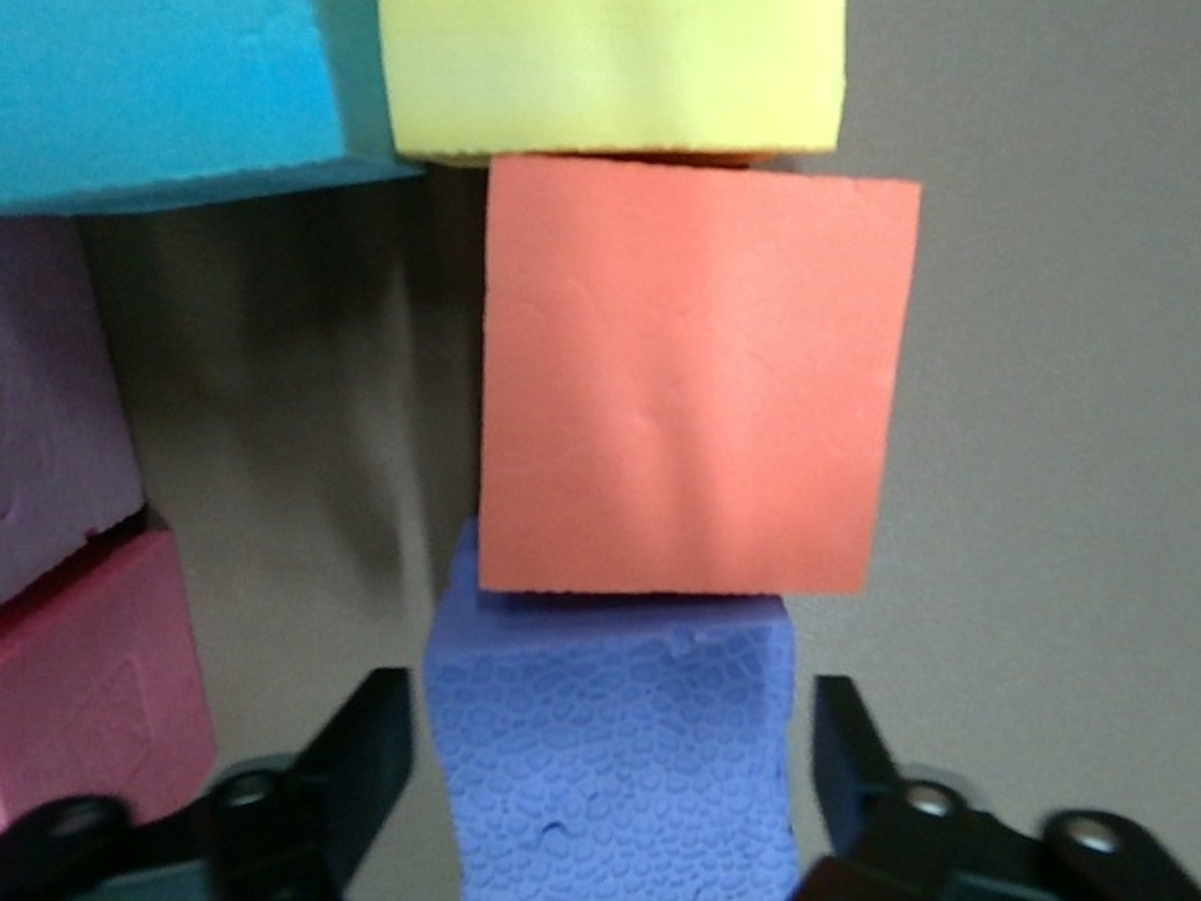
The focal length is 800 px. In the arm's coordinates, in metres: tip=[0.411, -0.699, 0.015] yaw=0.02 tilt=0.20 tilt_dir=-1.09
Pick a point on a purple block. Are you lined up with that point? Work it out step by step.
Purple block: pixel (612, 756)
Where the gripper would land: (613, 726)
Gap right in the image ≈ -0.001 m
Gap up in the image ≈ 0.020 m (as if seen from straight overhead; perspective puts the point's pixel below the landing spot)
Image right, in the arm's axes = (cos(yaw), sin(yaw)) = (cos(0.02), sin(0.02)) = (1.000, 0.020)
Image up, in the arm's axes = (-sin(yaw), cos(yaw)) = (-0.020, 1.000)
Move = gap right * image right + gap up * image up = -0.001 * (1.000, 0.020) + 0.020 * (-0.020, 1.000) = (-0.001, 0.020) m
Goal = tip + move = (0.411, -0.699) + (-0.001, 0.020) = (0.410, -0.679) m
Distance to move = sqrt((-0.001)^2 + 0.020^2) = 0.02002 m
Lined up (within 0.02 m)? 0.02002 >= 0.02, so no
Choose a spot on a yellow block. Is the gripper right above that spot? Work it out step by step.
Yellow block: pixel (616, 37)
Where the gripper would land: (613, 726)
Gap right in the image ≈ 0.003 m
Gap up in the image ≈ 0.124 m
Image right, in the arm's axes = (cos(yaw), sin(yaw)) = (cos(0.02), sin(0.02)) = (1.000, 0.020)
Image up, in the arm's axes = (-sin(yaw), cos(yaw)) = (-0.020, 1.000)
Move = gap right * image right + gap up * image up = 0.003 * (1.000, 0.020) + 0.124 * (-0.020, 1.000) = (0.001, 0.124) m
Goal = tip + move = (0.411, -0.699) + (0.001, 0.124) = (0.412, -0.575) m
Distance to move = sqrt(0.001^2 + 0.124^2) = 0.124 m
Lined up (within 0.02 m)? 0.124 >= 0.02, so no
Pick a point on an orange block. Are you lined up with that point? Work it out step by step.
Orange block: pixel (701, 378)
Where the gripper would land: (613, 726)
Gap right in the image ≈ 0.014 m
Gap up in the image ≈ 0.081 m
Image right, in the arm's axes = (cos(yaw), sin(yaw)) = (cos(0.02), sin(0.02)) = (1.000, 0.020)
Image up, in the arm's axes = (-sin(yaw), cos(yaw)) = (-0.020, 1.000)
Move = gap right * image right + gap up * image up = 0.014 * (1.000, 0.020) + 0.081 * (-0.020, 1.000) = (0.012, 0.081) m
Goal = tip + move = (0.411, -0.699) + (0.012, 0.081) = (0.423, -0.618) m
Distance to move = sqrt(0.012^2 + 0.081^2) = 0.082 m
Lined up (within 0.02 m)? 0.082 >= 0.02, so no
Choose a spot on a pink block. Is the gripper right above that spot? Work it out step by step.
Pink block: pixel (93, 674)
Where the gripper would land: (613, 726)
Gap right in the image ≈ -0.093 m
Gap up in the image ≈ 0.025 m
Image right, in the arm's axes = (cos(yaw), sin(yaw)) = (cos(0.02), sin(0.02)) = (1.000, 0.020)
Image up, in the arm's axes = (-sin(yaw), cos(yaw)) = (-0.020, 1.000)
Move = gap right * image right + gap up * image up = -0.093 * (1.000, 0.020) + 0.025 * (-0.020, 1.000) = (-0.093, 0.023) m
Goal = tip + move = (0.411, -0.699) + (-0.093, 0.023) = (0.318, -0.676) m
Distance to move = sqrt((-0.093)^2 + 0.023^2) = 0.096 m
Lined up (within 0.02 m)? 0.096 >= 0.02, so no
